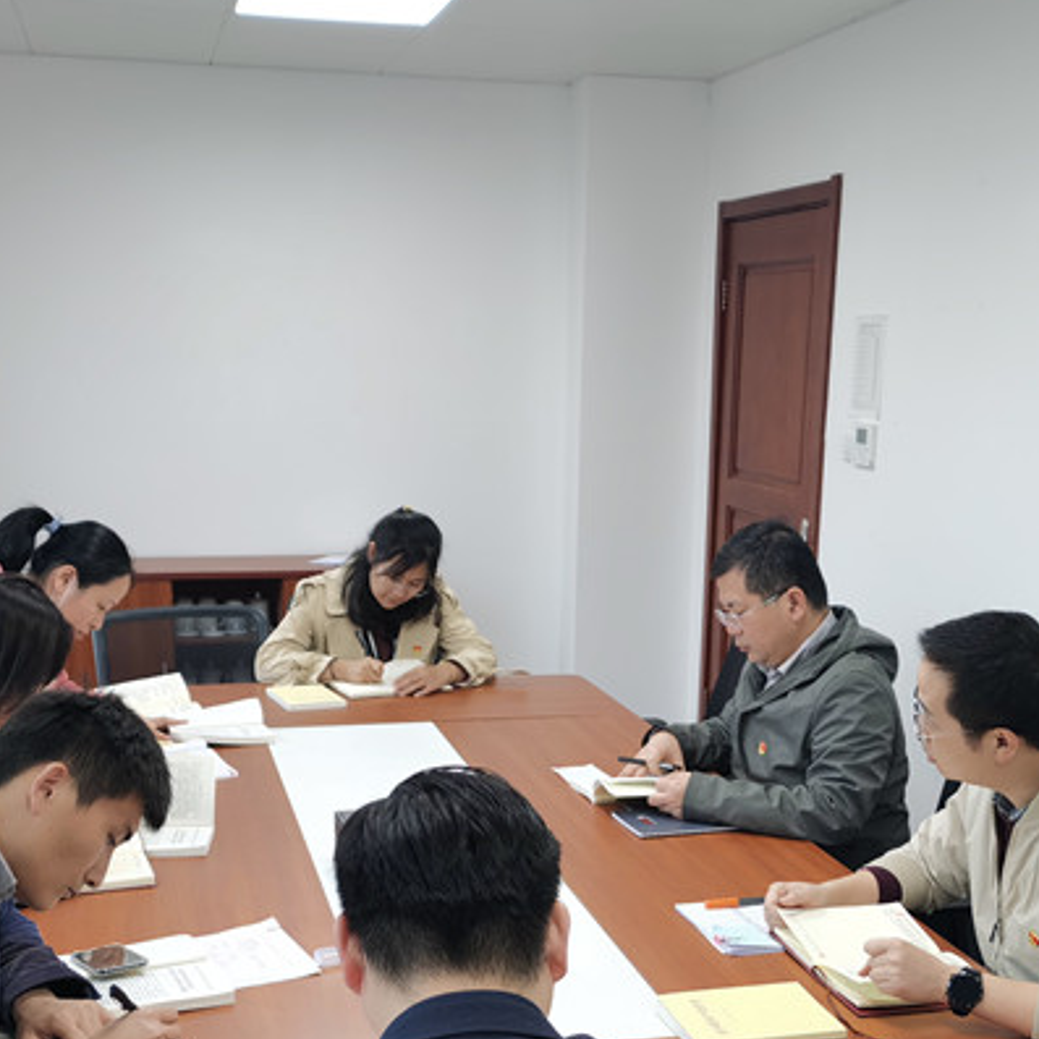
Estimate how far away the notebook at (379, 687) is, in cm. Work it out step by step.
Edges: (334, 693), (425, 662)
Physical span ≈ 24.8 cm
Span in pixels = √((425 − 334)² + (693 − 662)²) = 96 px
Focal length ≈ 1630 px
Depth = focal length × physical span ÷ span in pixels = 1630 × 24.8 ÷ 96 = 421.1 cm
